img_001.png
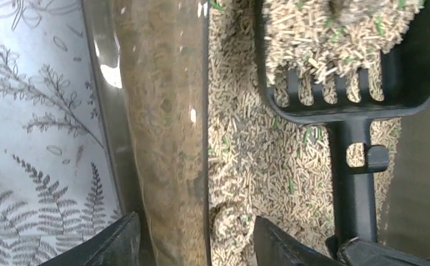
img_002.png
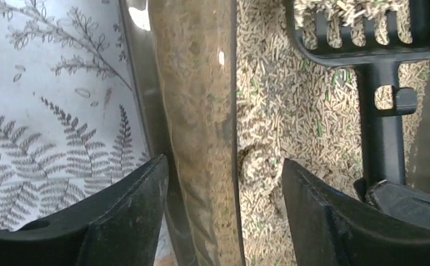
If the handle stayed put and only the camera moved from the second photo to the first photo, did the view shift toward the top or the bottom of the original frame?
the top
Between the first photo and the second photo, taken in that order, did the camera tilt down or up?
down
